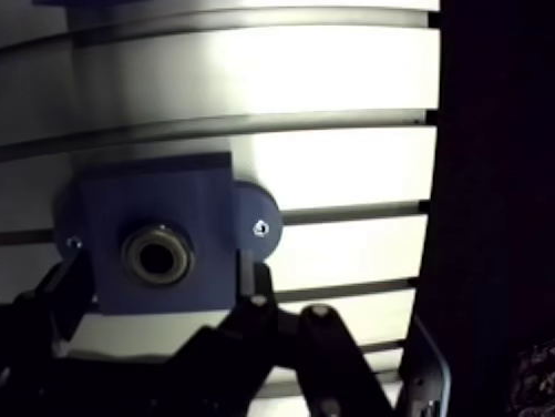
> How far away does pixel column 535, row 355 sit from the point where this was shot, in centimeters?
Pixel column 535, row 355 sits about 162.6 cm away.
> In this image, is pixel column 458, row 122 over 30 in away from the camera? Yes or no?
Yes
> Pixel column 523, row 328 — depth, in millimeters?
The depth is 1619 mm.
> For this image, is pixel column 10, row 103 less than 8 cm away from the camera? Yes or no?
No
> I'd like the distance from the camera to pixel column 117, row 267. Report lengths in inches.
Looks like 7.5 in.
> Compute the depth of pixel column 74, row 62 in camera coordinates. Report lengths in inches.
Depth: 6.8 in.
